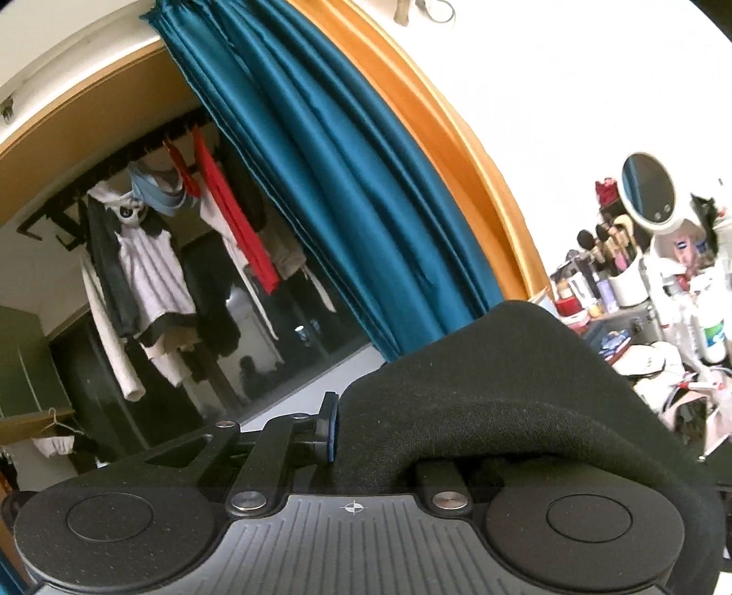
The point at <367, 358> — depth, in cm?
216.3 centimeters
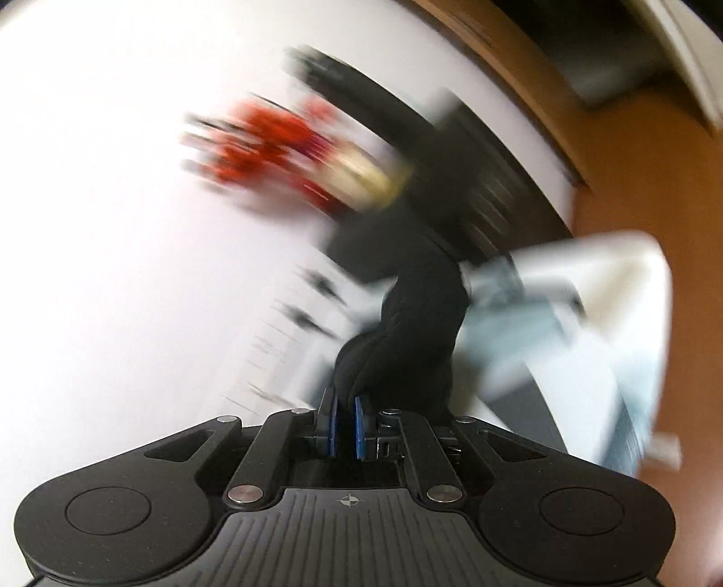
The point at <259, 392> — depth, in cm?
52.9 centimeters
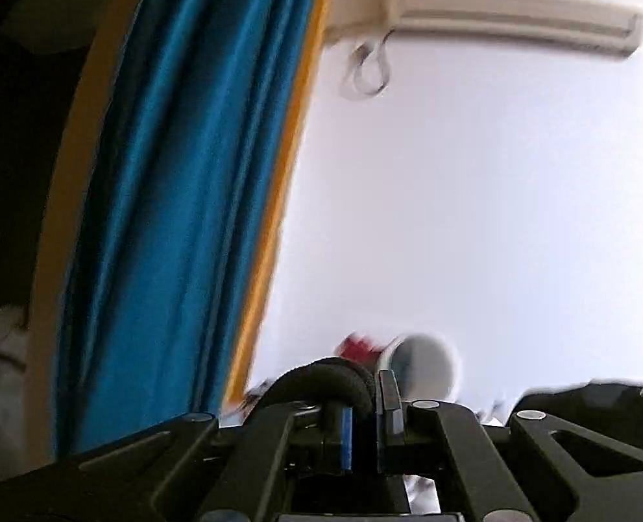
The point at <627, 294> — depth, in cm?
114.2 centimeters
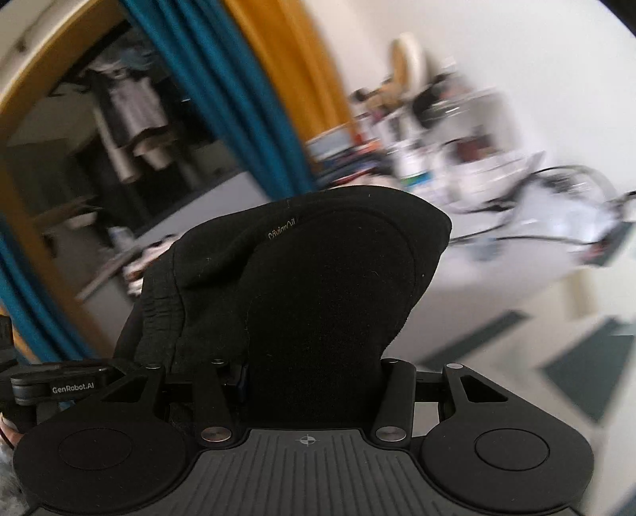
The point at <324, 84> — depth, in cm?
106.3 centimeters
